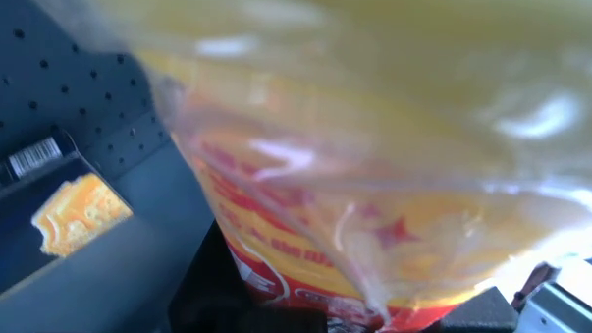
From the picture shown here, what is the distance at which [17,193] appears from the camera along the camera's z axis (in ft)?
0.73

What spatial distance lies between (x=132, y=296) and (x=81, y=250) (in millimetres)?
68

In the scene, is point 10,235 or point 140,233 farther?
point 140,233

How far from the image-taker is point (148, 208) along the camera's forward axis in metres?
0.32

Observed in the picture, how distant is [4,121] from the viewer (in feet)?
0.78

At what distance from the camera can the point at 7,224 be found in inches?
9.11

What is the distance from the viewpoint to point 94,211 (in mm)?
280

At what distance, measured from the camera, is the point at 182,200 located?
330 mm

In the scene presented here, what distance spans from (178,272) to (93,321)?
7.5 centimetres

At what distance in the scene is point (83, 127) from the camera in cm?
28.3

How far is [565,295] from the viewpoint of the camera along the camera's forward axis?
15.19 inches

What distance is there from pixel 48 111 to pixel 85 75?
1.57 inches

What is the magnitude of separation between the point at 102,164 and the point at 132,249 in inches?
3.54

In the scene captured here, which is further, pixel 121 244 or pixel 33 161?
pixel 121 244

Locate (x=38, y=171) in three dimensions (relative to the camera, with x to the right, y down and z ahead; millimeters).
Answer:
(-180, 3, 226)

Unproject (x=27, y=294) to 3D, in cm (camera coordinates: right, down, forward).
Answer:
(-23.0, 11.0, 27.5)

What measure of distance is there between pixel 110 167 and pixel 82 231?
70mm

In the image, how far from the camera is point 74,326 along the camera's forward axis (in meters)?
0.26

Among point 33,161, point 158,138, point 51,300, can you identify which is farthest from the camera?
point 158,138

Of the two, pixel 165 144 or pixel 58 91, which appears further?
pixel 165 144

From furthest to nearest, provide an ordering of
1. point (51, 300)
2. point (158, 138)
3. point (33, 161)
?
1. point (158, 138)
2. point (51, 300)
3. point (33, 161)

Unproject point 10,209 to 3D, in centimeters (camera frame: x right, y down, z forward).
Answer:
(-20.0, 3.0, 22.6)
